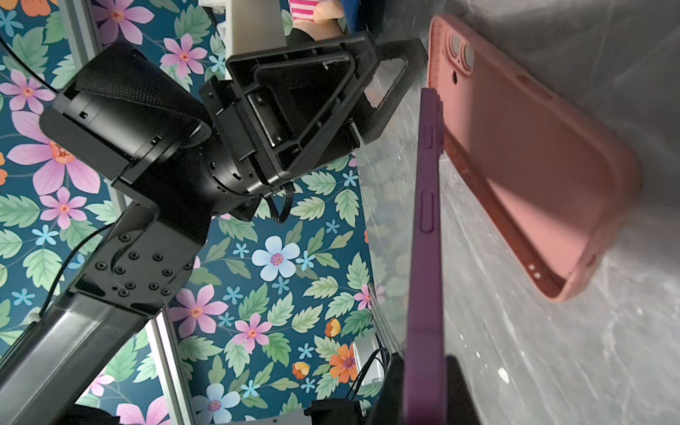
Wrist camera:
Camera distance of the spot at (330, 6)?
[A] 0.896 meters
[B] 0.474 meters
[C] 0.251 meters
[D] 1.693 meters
[B]
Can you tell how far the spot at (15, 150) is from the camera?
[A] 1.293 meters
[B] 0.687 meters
[B]
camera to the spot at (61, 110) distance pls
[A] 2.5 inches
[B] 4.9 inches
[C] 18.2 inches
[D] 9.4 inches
[D]
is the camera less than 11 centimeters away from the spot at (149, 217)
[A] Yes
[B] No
[B]
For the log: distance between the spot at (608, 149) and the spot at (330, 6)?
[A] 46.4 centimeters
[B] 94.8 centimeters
[A]
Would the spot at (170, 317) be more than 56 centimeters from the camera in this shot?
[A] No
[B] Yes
[B]
